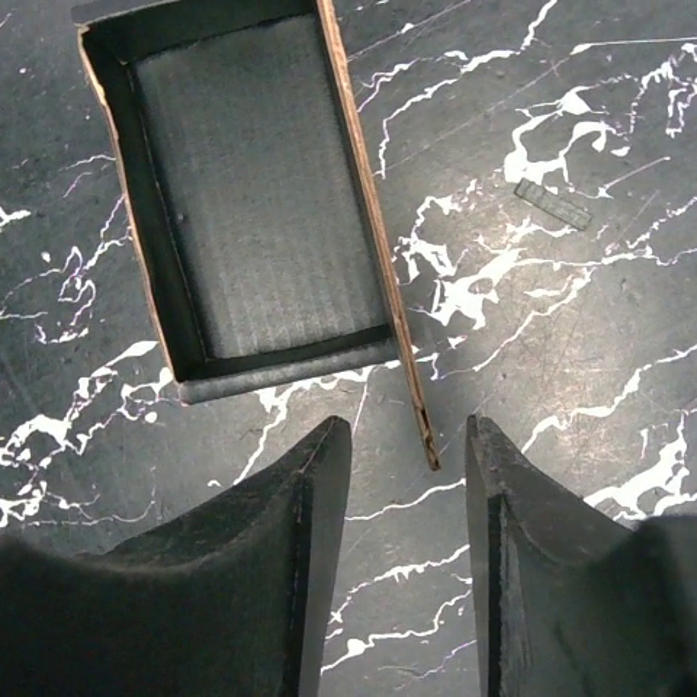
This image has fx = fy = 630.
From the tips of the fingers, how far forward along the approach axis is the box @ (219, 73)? 14.4 cm.
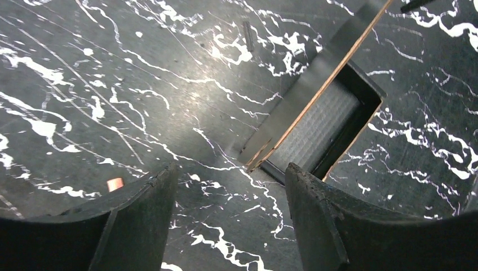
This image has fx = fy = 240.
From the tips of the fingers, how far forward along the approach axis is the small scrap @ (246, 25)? 16.1 cm.
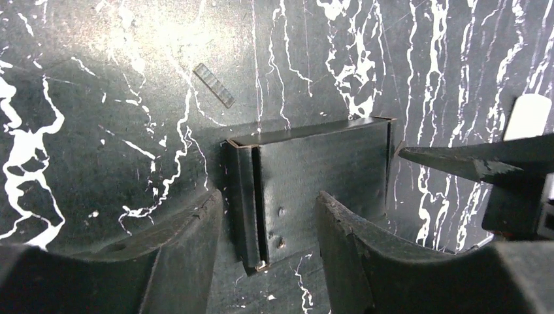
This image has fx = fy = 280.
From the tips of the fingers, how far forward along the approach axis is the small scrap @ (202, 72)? 5.8 cm.
